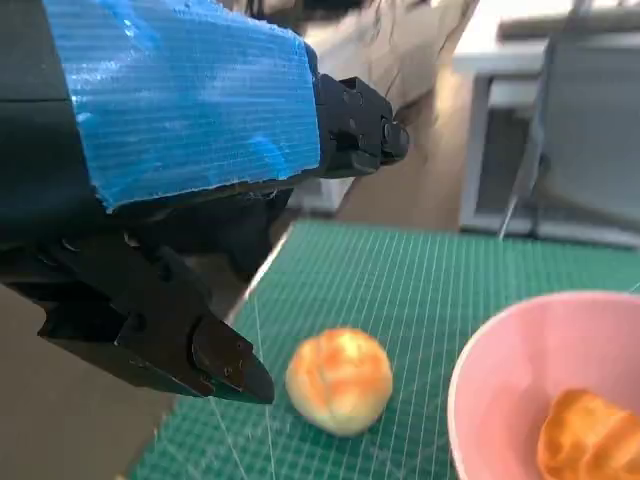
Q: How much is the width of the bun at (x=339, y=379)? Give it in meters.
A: I'd put it at 0.075 m.
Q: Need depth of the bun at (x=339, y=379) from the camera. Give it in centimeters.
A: The camera is 27.0 cm from the bun at (x=339, y=379).
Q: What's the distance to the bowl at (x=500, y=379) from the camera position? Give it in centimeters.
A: It's 24.1 cm away.
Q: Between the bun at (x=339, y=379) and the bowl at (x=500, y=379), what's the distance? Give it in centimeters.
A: Just about 10.3 cm.
